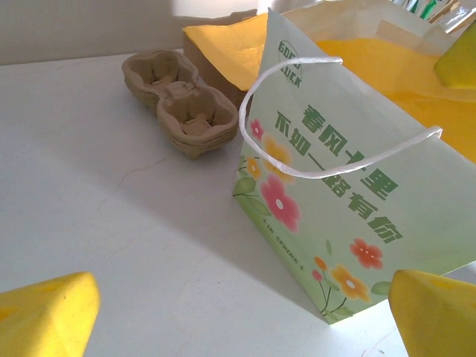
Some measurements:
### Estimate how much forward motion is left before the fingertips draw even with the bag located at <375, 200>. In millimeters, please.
108

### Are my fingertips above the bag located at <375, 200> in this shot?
No.

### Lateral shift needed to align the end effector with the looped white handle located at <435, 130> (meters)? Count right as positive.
0.102

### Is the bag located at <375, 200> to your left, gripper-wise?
No.

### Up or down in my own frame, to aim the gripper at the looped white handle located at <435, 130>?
up

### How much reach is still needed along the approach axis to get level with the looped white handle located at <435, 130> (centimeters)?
8.0

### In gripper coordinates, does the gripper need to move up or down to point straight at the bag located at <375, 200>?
down

